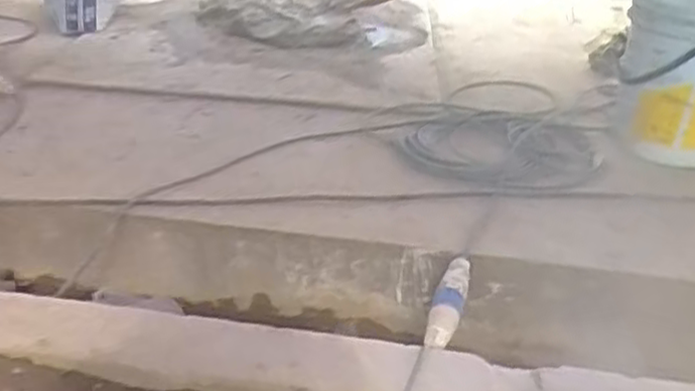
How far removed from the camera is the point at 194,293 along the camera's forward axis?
1.46 metres

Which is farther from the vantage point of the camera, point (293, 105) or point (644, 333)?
point (293, 105)

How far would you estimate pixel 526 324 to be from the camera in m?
1.37

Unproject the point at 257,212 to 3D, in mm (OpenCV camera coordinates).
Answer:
(-176, 32, 1429)

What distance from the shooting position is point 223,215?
4.603ft

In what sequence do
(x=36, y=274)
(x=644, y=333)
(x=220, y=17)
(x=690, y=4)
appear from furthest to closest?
(x=220, y=17) > (x=690, y=4) > (x=36, y=274) > (x=644, y=333)

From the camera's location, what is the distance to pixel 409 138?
172.6 centimetres

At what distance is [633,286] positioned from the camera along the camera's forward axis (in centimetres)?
132.2

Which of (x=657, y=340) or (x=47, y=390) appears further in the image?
(x=657, y=340)

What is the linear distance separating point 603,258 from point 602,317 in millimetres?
111

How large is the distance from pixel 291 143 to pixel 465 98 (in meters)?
0.58

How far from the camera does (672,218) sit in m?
1.45

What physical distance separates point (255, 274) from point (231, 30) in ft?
3.85

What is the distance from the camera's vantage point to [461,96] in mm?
2028

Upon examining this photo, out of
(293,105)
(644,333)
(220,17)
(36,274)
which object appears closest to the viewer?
(644,333)

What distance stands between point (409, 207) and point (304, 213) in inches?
8.48

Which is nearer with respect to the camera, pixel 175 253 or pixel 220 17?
pixel 175 253

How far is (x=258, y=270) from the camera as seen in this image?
139.1cm

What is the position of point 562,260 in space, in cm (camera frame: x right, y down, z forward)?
(39.0, 11.8, 132.7)

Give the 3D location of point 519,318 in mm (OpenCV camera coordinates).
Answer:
(322, 231, 1372)

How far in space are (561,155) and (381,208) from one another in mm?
463

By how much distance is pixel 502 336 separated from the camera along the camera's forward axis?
1386 mm

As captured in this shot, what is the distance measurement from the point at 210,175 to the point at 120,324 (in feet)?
1.74
